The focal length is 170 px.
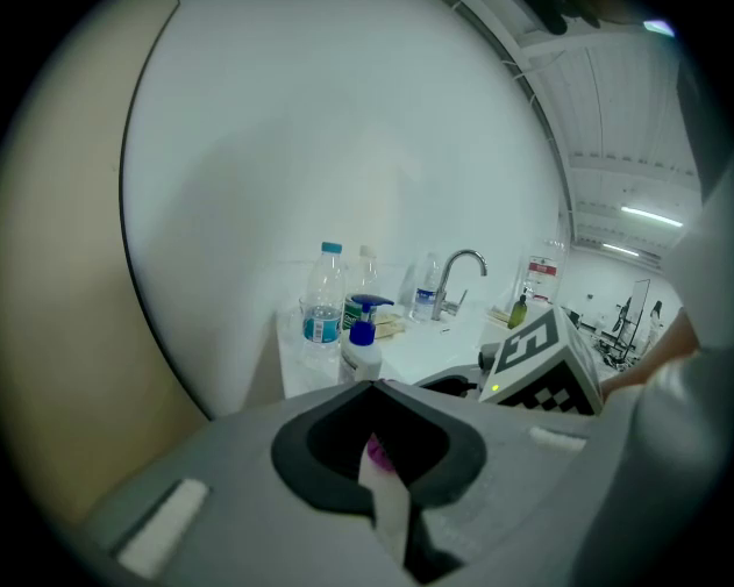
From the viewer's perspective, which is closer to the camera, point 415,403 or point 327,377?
point 415,403

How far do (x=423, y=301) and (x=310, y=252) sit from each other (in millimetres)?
360

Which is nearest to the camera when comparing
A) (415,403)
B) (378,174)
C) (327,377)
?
(415,403)

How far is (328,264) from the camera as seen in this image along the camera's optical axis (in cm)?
26.9

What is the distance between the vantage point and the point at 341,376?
0.701 ft

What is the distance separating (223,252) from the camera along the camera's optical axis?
0.32 m

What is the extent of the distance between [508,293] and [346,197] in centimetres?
134.4

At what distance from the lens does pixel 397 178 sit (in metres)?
0.45

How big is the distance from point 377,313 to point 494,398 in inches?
17.76

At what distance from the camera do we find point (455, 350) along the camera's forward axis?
1.977 feet

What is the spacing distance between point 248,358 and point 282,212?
0.38 m

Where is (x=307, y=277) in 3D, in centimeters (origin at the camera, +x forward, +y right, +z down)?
(42.4, -14.8, -4.1)

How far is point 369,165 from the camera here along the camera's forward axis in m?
0.41

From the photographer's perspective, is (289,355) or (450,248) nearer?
(289,355)

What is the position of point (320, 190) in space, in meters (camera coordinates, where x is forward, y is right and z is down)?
(0.375, -0.111, -0.247)

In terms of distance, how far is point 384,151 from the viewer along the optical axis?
1.342 ft

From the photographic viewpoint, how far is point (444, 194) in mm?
551

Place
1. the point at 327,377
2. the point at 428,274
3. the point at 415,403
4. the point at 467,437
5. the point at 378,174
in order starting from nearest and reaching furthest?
the point at 467,437
the point at 415,403
the point at 327,377
the point at 378,174
the point at 428,274

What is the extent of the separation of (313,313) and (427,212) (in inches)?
19.43

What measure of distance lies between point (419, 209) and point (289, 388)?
0.58 m

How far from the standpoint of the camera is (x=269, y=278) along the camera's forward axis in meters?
0.38

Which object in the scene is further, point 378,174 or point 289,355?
point 378,174

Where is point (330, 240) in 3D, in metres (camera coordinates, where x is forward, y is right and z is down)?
(0.426, -0.091, -0.135)
